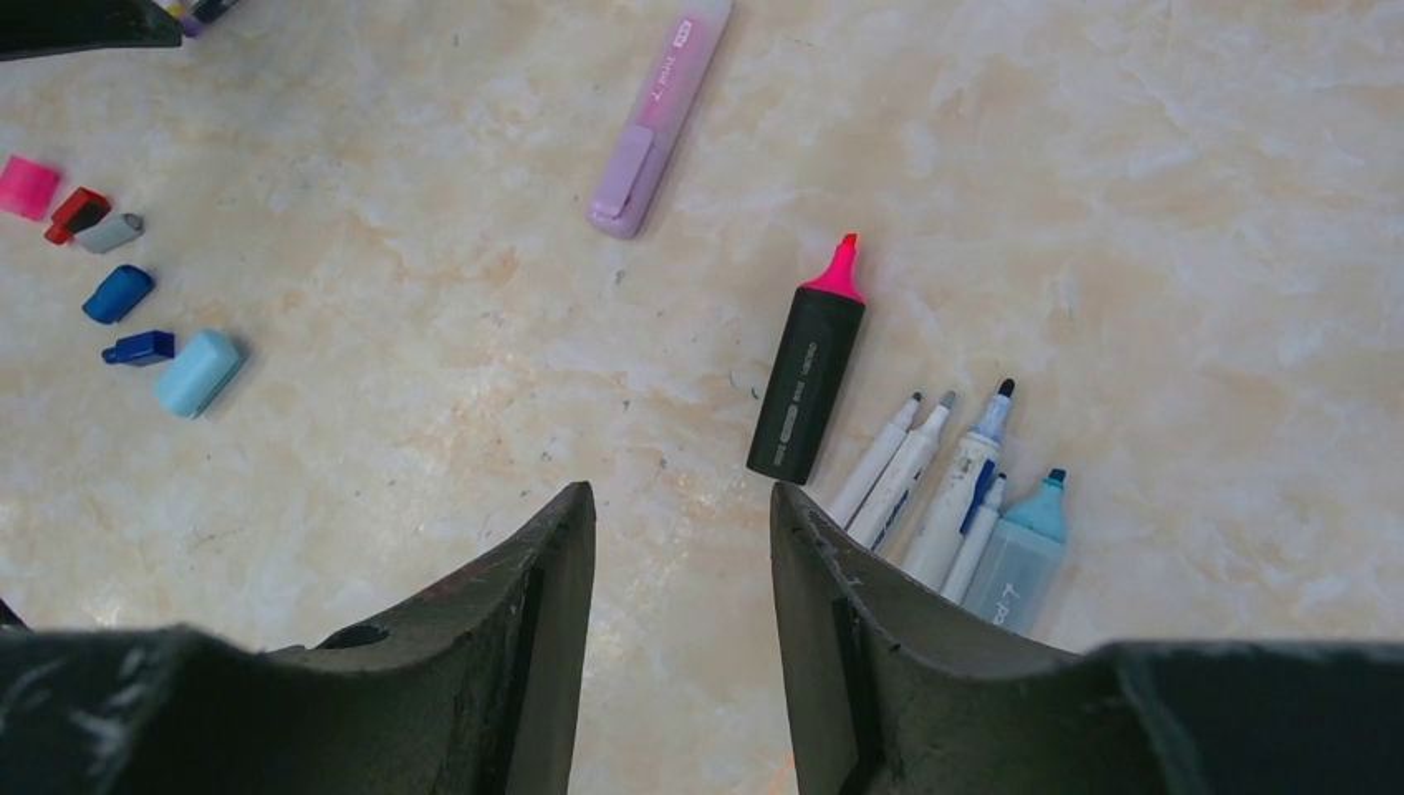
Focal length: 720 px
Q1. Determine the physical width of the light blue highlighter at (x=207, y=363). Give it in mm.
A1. 26 millimetres

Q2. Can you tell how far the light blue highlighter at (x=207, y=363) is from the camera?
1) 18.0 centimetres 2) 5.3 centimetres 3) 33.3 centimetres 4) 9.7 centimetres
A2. 3) 33.3 centimetres

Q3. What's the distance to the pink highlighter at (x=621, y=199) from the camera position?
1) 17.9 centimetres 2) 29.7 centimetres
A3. 2) 29.7 centimetres

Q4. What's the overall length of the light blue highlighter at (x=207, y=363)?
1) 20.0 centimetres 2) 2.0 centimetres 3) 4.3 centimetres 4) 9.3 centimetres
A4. 3) 4.3 centimetres

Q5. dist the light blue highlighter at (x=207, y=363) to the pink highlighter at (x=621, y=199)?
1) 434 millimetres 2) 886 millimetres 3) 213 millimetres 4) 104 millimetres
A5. 3) 213 millimetres

